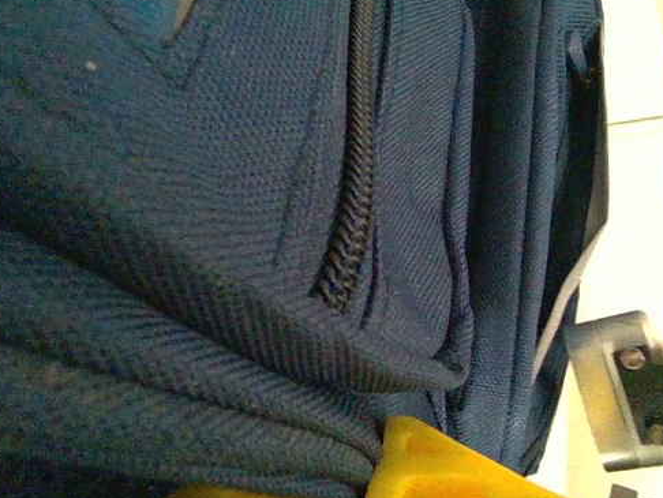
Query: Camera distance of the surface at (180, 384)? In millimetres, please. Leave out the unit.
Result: 57
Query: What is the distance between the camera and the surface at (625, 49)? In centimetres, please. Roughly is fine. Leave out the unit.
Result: 60
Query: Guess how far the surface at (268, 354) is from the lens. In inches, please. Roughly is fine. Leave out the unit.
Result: 3
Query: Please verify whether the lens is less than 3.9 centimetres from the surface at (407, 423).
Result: no
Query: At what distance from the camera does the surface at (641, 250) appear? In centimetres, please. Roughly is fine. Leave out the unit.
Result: 69
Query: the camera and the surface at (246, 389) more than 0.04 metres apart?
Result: yes
